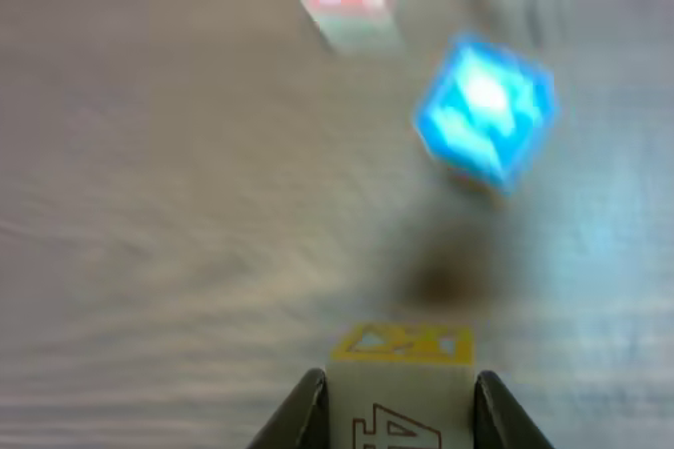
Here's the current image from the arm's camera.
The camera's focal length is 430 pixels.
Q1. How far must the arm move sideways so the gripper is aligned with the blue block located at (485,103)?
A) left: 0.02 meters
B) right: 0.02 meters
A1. B) right: 0.02 meters

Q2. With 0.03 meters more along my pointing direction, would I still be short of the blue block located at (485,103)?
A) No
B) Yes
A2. B) Yes

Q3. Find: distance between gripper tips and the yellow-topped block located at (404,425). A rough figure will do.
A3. 0.01 meters

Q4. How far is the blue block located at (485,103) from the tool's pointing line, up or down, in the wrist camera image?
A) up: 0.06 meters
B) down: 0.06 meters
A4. A) up: 0.06 meters

